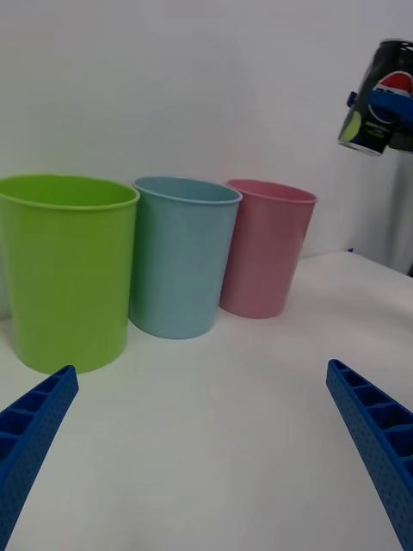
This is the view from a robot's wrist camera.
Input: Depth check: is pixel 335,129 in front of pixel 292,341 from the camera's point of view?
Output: no
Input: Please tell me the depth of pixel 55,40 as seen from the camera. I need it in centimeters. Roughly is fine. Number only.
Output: 42
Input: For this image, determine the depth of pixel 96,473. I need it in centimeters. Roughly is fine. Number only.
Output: 32
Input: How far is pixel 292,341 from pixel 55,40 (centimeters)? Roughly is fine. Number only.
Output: 54
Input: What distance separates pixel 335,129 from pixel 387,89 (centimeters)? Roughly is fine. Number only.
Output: 49
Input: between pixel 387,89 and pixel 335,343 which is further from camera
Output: pixel 335,343
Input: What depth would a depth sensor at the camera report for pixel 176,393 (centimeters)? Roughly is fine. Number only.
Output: 42
